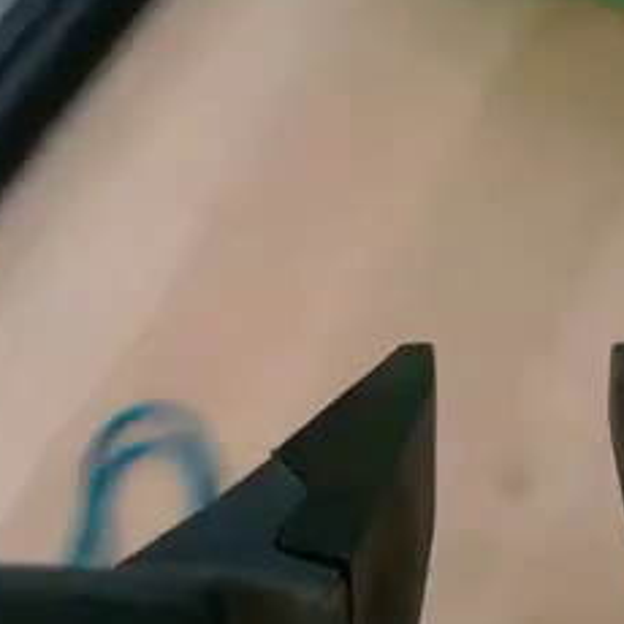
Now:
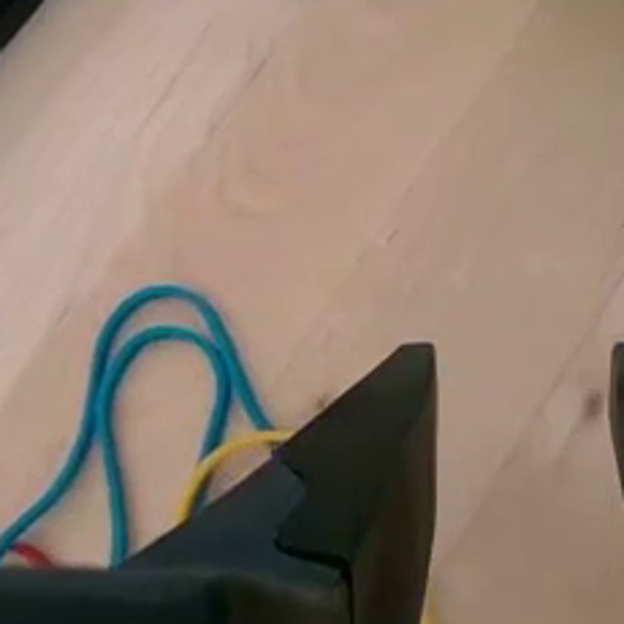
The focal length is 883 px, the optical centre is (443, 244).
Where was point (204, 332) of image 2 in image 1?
[181, 448]
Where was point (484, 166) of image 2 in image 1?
[418, 283]
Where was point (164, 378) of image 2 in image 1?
[149, 484]
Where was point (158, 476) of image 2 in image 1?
hidden
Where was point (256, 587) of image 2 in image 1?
on the gripper
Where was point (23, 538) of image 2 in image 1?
out of view
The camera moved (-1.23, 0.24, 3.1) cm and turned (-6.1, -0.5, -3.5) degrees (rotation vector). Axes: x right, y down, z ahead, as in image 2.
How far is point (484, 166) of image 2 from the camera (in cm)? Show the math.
Match in image 1: (418, 283)
Lens distortion: small
Without the rotation = (418, 283) rotated by (6.1, 0.5, 3.5) degrees = (426, 188)
Disparity in x = 426 - 484 = -58 px
Pixels from centre = 426 - 443 = -17 px
Depth = (focal length · move right - pixels from centre · move ahead) / disparity = (883 · (-1.23) - (-17) · 3.1) / (-58) = (-1086.09 - (-52.7)) / (-58) = -1033.39 / (-58) = 17.8 cm
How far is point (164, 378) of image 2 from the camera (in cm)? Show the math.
Match in image 1: (149, 484)
Lens distortion: small
Without the rotation = (149, 484) rotated by (6.1, 0.5, 3.5) degrees = (153, 368)
Disparity in x = 153 - 164 = -11 px
Pixels from centre = 153 - 443 = -290 px
Depth = (focal length · move right - pixels from centre · move ahead) / disparity = (883 · (-1.23) - (-290) · 3.1) / (-11) = (-1086.09 - (-899)) / (-11) = -187.09 / (-11) = 17.0 cm
